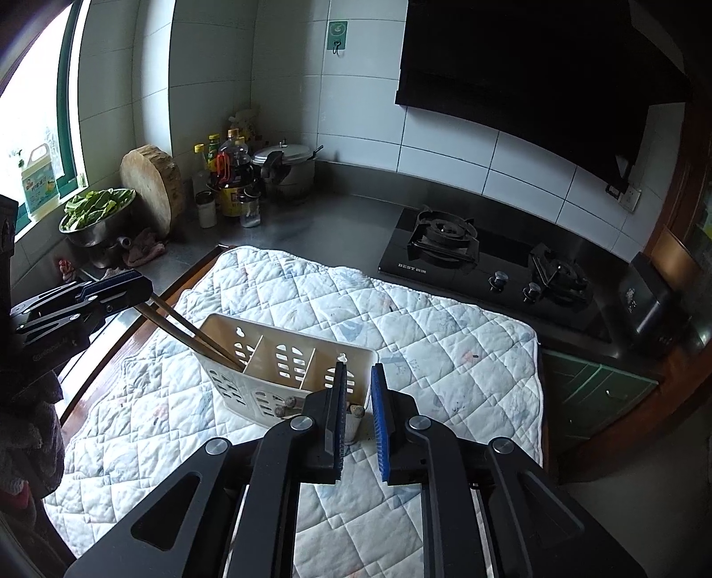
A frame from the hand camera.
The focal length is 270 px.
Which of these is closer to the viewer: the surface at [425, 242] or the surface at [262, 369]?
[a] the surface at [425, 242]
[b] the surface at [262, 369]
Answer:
b
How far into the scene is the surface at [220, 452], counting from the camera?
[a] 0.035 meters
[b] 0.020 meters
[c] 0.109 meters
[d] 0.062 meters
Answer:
d
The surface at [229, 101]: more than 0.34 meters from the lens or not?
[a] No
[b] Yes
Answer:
b
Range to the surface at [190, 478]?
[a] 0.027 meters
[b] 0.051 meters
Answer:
b
